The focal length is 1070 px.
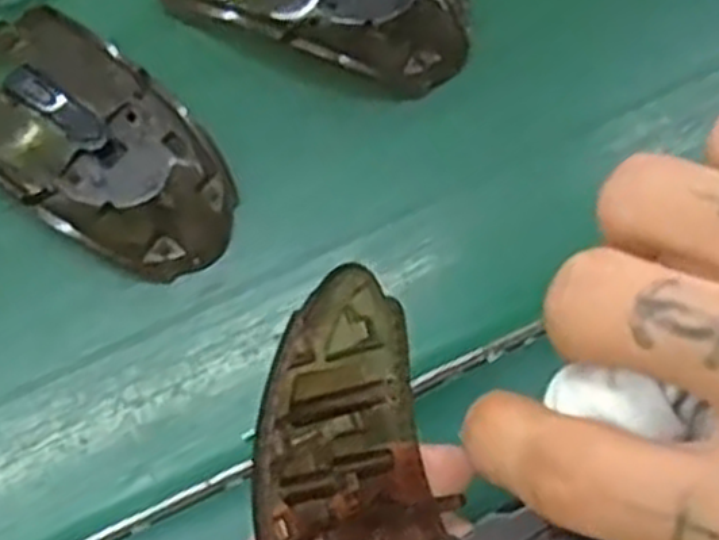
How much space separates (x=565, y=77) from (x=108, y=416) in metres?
0.193

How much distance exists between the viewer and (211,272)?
0.353 m

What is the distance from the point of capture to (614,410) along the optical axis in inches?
7.70

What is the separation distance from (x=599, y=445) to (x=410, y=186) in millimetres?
196

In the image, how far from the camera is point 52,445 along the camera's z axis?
337mm

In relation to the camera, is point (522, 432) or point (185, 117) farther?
point (185, 117)

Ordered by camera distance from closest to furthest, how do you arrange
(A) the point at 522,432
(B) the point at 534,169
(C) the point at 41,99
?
(A) the point at 522,432 < (C) the point at 41,99 < (B) the point at 534,169

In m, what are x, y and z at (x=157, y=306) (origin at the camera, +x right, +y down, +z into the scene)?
(-0.067, 0.012, 0.350)

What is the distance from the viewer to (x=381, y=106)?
0.371 m

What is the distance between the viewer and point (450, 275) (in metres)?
0.359

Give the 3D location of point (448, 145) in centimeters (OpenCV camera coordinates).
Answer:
(3.0, -4.2, 36.9)

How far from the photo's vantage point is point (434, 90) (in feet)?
1.222

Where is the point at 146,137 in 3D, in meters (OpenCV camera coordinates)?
(-0.068, -0.042, 0.339)

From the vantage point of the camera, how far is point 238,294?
1.153 ft

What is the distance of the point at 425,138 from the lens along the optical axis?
369 millimetres

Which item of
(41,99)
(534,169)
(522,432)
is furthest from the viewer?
(534,169)

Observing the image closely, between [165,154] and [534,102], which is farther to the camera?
[534,102]

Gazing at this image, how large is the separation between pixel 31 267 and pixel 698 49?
0.793 ft

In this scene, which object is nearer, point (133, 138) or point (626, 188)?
point (626, 188)

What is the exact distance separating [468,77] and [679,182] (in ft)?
0.635

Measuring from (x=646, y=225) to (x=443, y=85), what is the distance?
19.2 cm

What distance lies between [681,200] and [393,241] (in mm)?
181

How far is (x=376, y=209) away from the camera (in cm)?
36.3
